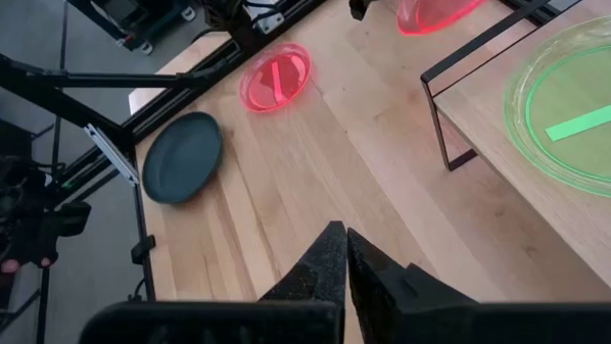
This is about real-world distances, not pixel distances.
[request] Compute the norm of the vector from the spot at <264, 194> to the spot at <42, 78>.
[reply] approx. 440 mm
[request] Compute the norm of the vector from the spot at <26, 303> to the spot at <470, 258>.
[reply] approx. 2719 mm
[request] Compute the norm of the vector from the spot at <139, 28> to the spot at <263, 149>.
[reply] approx. 2551 mm
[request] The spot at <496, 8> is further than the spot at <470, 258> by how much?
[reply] approx. 112 mm
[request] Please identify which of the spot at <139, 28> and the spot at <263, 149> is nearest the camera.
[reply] the spot at <263, 149>
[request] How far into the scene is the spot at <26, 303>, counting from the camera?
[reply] approx. 2096 mm
